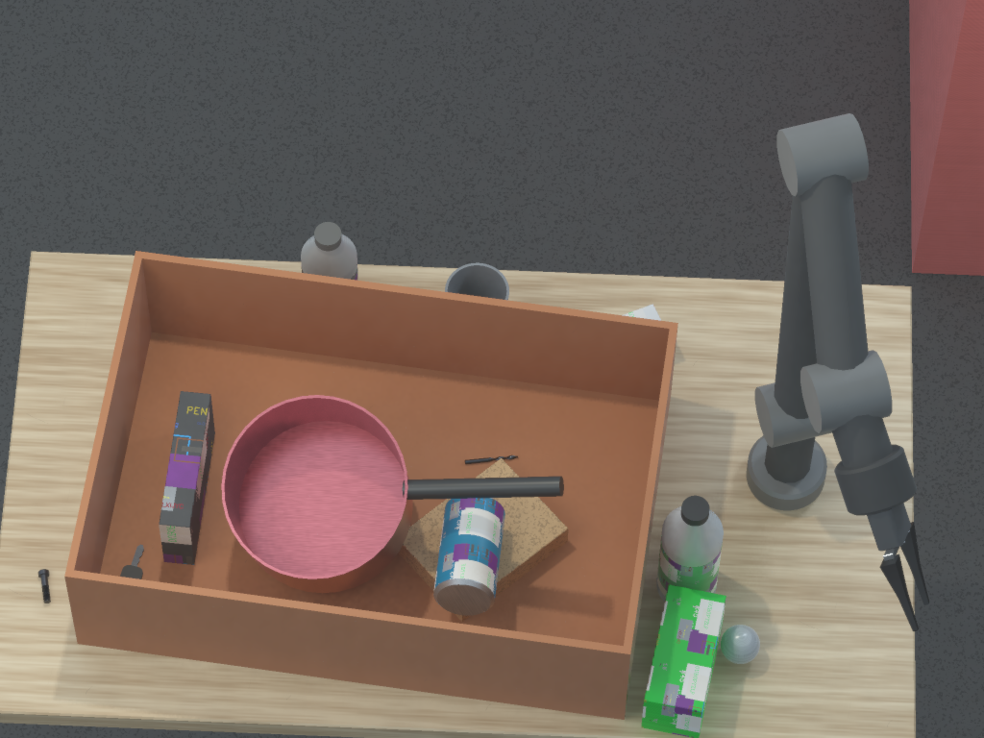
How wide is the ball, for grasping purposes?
~0.04 m.

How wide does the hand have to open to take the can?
~0.06 m.

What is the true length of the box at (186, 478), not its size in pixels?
~0.19 m.

